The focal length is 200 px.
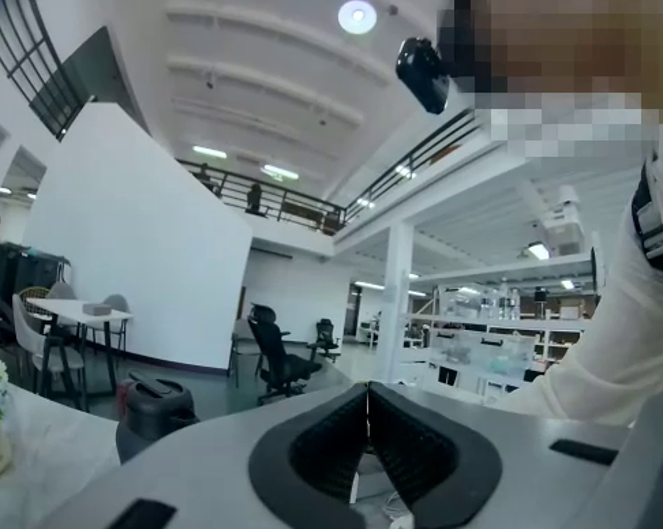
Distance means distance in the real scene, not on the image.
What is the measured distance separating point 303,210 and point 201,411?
166.53 inches

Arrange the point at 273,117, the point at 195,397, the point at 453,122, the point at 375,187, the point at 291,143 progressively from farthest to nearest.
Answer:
the point at 291,143 → the point at 273,117 → the point at 375,187 → the point at 453,122 → the point at 195,397

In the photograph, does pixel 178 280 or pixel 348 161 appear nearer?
pixel 178 280

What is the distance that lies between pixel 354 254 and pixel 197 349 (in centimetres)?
371.5

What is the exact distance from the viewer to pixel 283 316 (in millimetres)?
4844

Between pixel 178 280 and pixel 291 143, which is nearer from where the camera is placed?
pixel 178 280

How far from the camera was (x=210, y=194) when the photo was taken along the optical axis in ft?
8.78

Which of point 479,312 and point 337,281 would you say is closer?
point 479,312

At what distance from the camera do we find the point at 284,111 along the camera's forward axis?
4914 millimetres

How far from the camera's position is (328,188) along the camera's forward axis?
6.75m

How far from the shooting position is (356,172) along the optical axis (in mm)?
5449

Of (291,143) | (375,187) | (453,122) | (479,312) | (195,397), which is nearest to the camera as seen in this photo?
(479,312)

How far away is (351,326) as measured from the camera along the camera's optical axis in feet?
17.69

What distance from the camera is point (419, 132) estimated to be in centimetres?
418.1

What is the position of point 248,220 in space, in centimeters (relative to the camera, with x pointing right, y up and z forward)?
(-169.5, 91.4, 414.9)

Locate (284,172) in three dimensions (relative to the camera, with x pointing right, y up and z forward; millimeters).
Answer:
(-1658, 3169, 6881)

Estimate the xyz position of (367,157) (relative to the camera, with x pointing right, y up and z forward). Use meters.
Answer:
(0.827, 2.646, 4.745)

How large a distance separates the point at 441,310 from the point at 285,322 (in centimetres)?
386.0

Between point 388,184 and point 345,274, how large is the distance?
2579 mm

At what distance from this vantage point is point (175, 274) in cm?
240.0

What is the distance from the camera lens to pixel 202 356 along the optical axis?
237.1 centimetres

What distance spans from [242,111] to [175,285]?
5.22 m

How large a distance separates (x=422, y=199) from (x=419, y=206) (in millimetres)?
92
